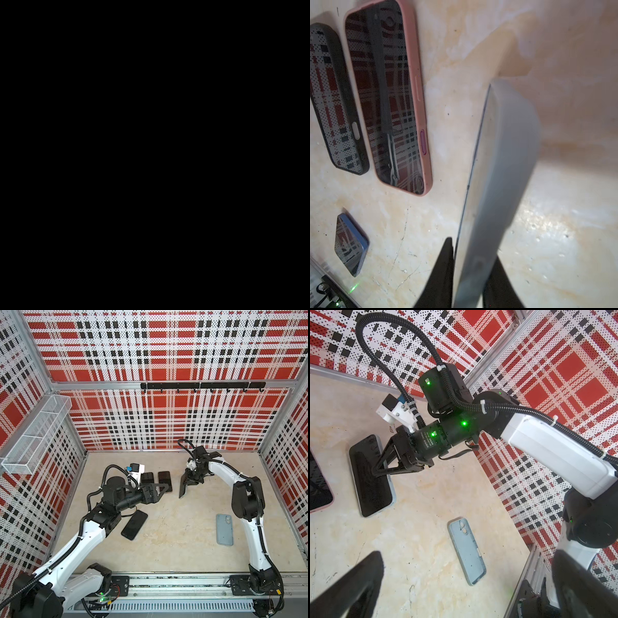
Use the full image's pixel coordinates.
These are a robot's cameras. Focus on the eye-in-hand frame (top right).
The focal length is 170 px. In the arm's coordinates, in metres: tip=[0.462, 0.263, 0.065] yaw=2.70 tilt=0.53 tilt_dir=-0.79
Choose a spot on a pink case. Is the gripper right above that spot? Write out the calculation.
Pink case: pixel (387, 98)
Going straight down, the gripper lands at: (494, 201)
Offset right in the picture ≈ -0.094 m
Offset up in the picture ≈ 0.073 m
Picture right, in the arm's axes = (cos(yaw), sin(yaw)) = (cos(2.70), sin(2.70)) = (-0.904, 0.427)
Picture up, in the arm's axes = (-sin(yaw), cos(yaw)) = (-0.427, -0.904)
Move = offset right × picture right + offset up × picture up = -0.094 × (-0.904, 0.427) + 0.073 × (-0.427, -0.904) = (0.054, -0.106) m
Target = tip + move = (0.462, 0.263) + (0.054, -0.106) = (0.516, 0.157) m
Distance to move = √(0.054² + (-0.106)²) = 0.119 m
Lined up (within 0.02 m)? 0.119 ≥ 0.02, so no
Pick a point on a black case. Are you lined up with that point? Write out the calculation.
Black case: pixel (331, 98)
Going straight down, the gripper lands at: (494, 201)
Offset right in the picture ≈ -0.188 m
Offset up in the picture ≈ 0.072 m
Picture right, in the arm's axes = (cos(yaw), sin(yaw)) = (cos(2.70), sin(2.70)) = (-0.904, 0.427)
Picture up, in the arm's axes = (-sin(yaw), cos(yaw)) = (-0.427, -0.904)
Move = offset right × picture right + offset up × picture up = -0.188 × (-0.904, 0.427) + 0.072 × (-0.427, -0.904) = (0.139, -0.145) m
Target = tip + move = (0.462, 0.263) + (0.139, -0.145) = (0.601, 0.118) m
Distance to move = √(0.139² + (-0.145)²) = 0.201 m
Lined up (within 0.02 m)? 0.201 ≥ 0.02, so no
